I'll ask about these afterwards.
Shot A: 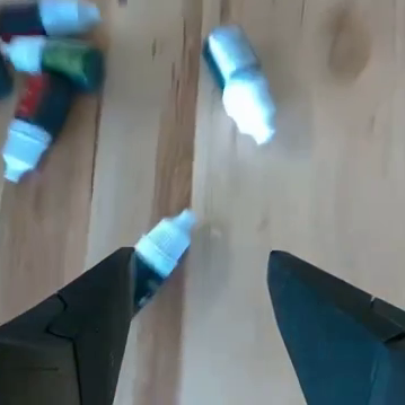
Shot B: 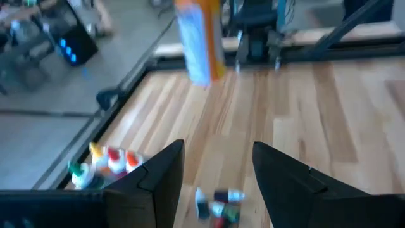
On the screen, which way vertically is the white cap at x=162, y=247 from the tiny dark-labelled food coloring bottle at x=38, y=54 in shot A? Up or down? Down.
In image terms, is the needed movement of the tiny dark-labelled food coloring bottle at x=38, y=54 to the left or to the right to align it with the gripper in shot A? Right.
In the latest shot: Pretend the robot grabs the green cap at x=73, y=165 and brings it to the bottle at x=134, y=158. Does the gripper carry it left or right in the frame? Right.
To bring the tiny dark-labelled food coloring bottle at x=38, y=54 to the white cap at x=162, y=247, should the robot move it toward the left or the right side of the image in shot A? Right.
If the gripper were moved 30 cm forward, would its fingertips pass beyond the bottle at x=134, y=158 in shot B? Yep.
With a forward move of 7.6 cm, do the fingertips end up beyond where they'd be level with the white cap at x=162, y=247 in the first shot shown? Yep.
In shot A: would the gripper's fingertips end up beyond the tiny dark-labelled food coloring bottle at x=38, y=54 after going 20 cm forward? Yep.
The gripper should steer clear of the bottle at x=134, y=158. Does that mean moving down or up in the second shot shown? Up.
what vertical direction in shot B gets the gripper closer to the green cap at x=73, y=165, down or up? Down.
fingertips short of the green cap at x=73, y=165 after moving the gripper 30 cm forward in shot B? Nope.
